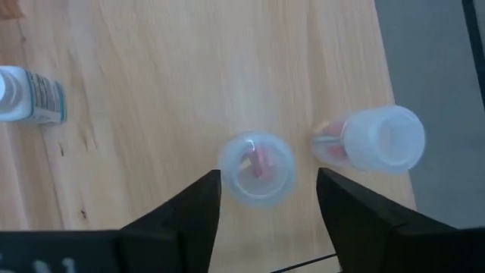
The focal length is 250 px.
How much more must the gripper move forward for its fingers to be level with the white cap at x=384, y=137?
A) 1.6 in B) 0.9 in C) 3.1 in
C
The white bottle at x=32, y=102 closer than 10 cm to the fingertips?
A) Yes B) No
B
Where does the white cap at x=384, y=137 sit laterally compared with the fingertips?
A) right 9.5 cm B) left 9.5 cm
A
